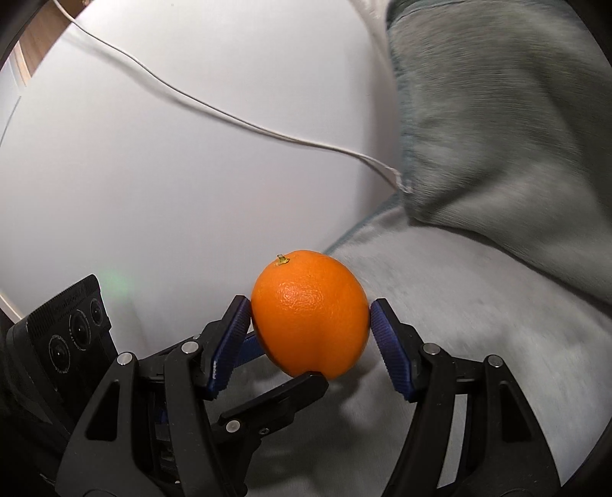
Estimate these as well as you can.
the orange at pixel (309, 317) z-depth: 10.3 centimeters
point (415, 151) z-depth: 15.5 centimeters
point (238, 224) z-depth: 23.6 centimeters
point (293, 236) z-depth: 26.3 centimeters
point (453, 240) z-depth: 16.0 centimeters
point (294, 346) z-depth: 10.3 centimeters
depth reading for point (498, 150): 11.0 centimeters
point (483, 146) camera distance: 11.9 centimeters
